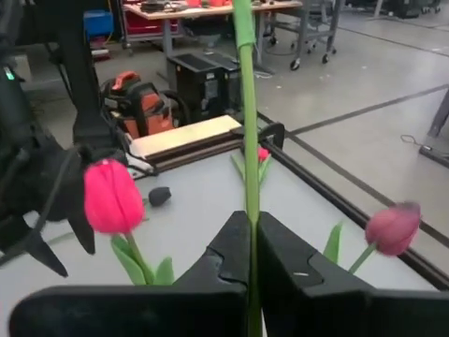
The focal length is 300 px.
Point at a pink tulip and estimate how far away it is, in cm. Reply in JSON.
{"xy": [113, 205], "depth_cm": 18.4}
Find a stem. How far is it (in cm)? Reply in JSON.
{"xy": [367, 253], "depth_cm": 23.1}
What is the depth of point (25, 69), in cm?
256.9
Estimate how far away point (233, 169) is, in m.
0.695
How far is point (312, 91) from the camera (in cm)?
324.5
